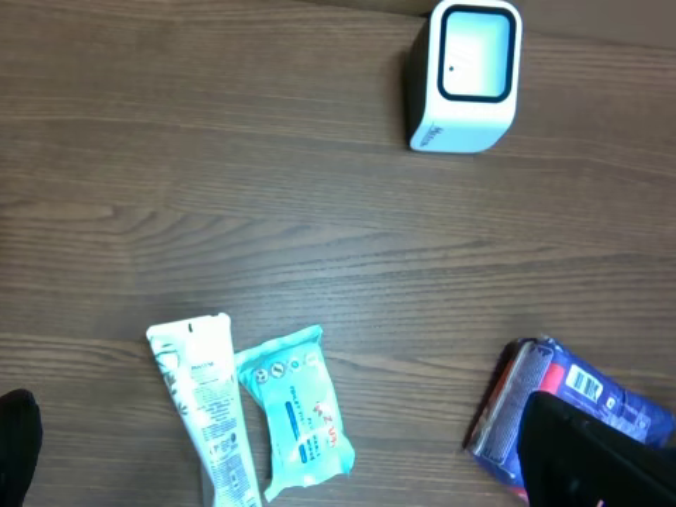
| the tube left/right of gripper | left |
| left/right shift for the teal packet (mm; use signs: + is right) | +10 |
| the tube range from camera (mm) | 384 |
| forward gap from the fingertips along the tool axis to the teal packet (mm) | 232 |
